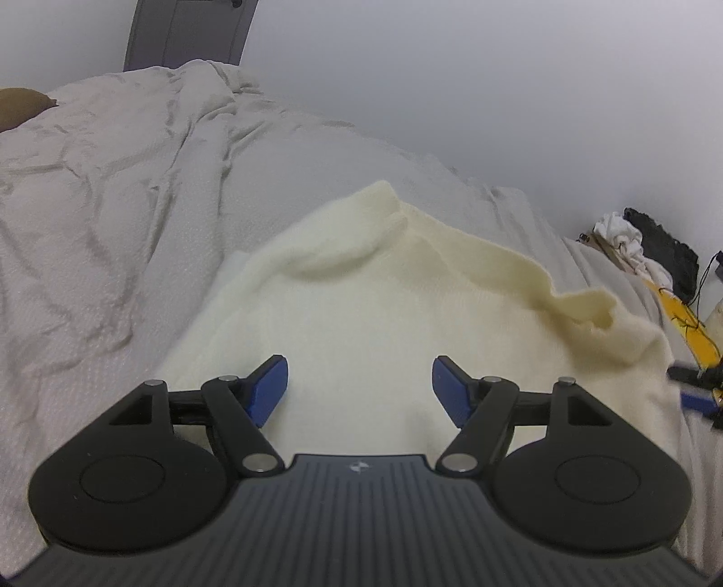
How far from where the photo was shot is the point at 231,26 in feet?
3.318

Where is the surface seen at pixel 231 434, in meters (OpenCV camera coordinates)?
(-0.032, 0.034, 0.070)

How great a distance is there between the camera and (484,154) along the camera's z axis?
103.9cm

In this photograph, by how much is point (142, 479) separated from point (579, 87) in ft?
4.130

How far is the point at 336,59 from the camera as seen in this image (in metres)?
1.003

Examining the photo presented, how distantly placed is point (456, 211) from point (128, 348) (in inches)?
19.77

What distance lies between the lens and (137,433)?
0.060 metres

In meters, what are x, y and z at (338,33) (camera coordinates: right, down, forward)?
(-0.099, -0.920, 0.941)

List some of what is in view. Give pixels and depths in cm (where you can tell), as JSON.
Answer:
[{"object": "grey door", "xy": [190, 32], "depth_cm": 106.1}, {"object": "cream knitted sweater", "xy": [361, 316]}, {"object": "grey bed cover", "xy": [113, 225], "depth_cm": 27.5}]

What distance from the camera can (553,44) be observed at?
2.416 feet

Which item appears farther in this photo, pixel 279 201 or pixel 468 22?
pixel 468 22

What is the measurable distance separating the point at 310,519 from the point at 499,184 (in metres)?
1.210

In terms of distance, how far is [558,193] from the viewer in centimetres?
102.1

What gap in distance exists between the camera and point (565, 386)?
0.291 ft

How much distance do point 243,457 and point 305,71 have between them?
1334mm

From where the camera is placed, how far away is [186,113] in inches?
18.48

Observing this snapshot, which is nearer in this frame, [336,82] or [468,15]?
[468,15]

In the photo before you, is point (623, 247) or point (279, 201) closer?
point (279, 201)
